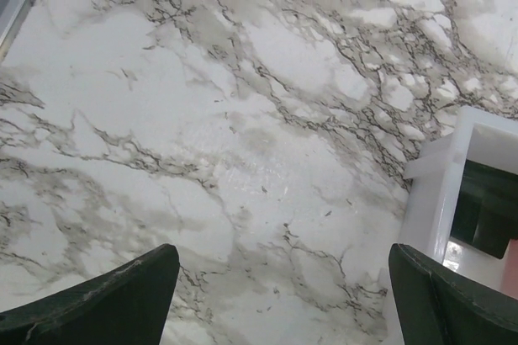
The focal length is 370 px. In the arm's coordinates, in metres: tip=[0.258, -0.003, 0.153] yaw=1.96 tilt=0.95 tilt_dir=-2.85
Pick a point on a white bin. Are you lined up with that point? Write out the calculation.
White bin: at (500, 143)
Going straight down, the gripper lands at: (269, 242)
Offset right in the picture ~ 0.159 m
Offset up in the picture ~ 0.070 m
Picture right, in the arm's axes = (cos(yaw), sin(yaw)) = (cos(1.96), sin(1.96)) = (-0.379, 0.925)
Picture up, in the arm's axes = (-sin(yaw), cos(yaw)) = (-0.925, -0.379)
Move = offset right * picture right + offset up * picture up = 0.159 * (-0.379, 0.925) + 0.070 * (-0.925, -0.379) = (-0.125, 0.121) m
Target = tip + move = (0.258, -0.003) + (-0.125, 0.121) = (0.133, 0.118) m
Length of the move = sqrt((-0.125)**2 + 0.121**2) = 0.174 m
Lined up (within 0.02 m)? 0.174 >= 0.02, so no
